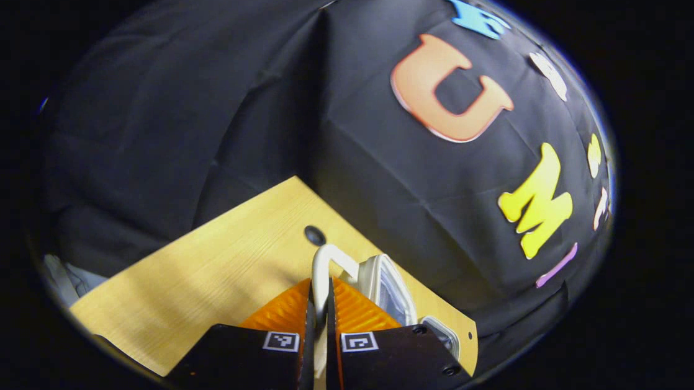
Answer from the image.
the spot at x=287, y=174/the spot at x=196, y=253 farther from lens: The spot at x=287, y=174.
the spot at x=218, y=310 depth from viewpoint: 13.4 cm.
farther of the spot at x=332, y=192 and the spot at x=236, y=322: The spot at x=332, y=192.
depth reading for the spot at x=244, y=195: 48.3 cm.
